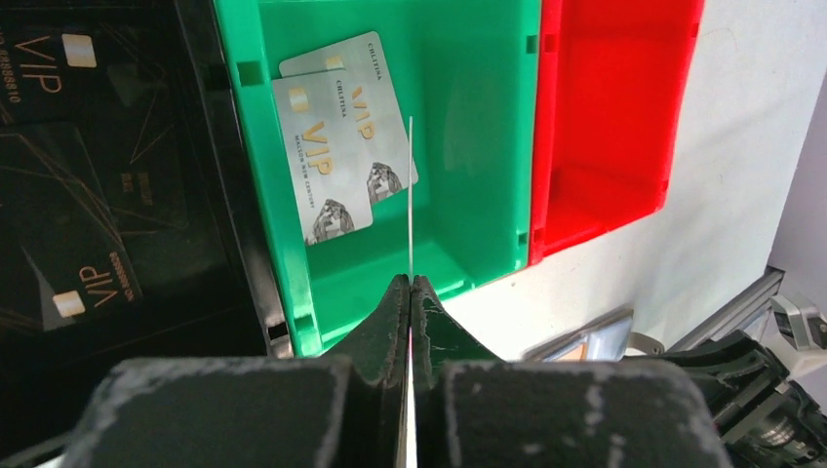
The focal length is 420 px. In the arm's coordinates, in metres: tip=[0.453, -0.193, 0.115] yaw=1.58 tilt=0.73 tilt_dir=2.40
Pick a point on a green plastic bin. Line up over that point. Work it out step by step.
Green plastic bin: at (457, 43)
Going straight down, the gripper lands at: (319, 212)
Gap right in the picture ≈ 0.063 m
Gap up in the picture ≈ 0.083 m
Picture right, in the arm's axes = (cos(yaw), sin(yaw)) = (cos(1.58), sin(1.58)) = (-0.009, 1.000)
Picture up, in the arm's axes = (-sin(yaw), cos(yaw)) = (-1.000, -0.009)
Move = gap right × picture right + gap up × picture up = 0.063 × (-0.009, 1.000) + 0.083 × (-1.000, -0.009) = (-0.084, 0.062) m
New position = tip + move = (0.453, -0.193) + (-0.084, 0.062) = (0.369, -0.131) m
Distance to move = √((-0.084)² + 0.062²) = 0.104 m
Lined up to begin with (within 0.02 m)? 0.104 ≥ 0.02, so no
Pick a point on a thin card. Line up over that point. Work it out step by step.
Thin card: at (323, 145)
Going straight down, the gripper lands at: (319, 212)
Gap right in the picture ≈ 0.005 m
Gap up in the picture ≈ 0.036 m
Picture right, in the arm's axes = (cos(yaw), sin(yaw)) = (cos(1.58), sin(1.58)) = (-0.009, 1.000)
Picture up, in the arm's axes = (-sin(yaw), cos(yaw)) = (-1.000, -0.009)
Move = gap right × picture right + gap up × picture up = 0.005 × (-0.009, 1.000) + 0.036 × (-1.000, -0.009) = (-0.036, 0.005) m
New position = tip + move = (0.453, -0.193) + (-0.036, 0.005) = (0.417, -0.188) m
Distance to move = √((-0.036)² + 0.005²) = 0.036 m
Lined up to begin with (within 0.02 m)? 0.036 ≥ 0.02, so no
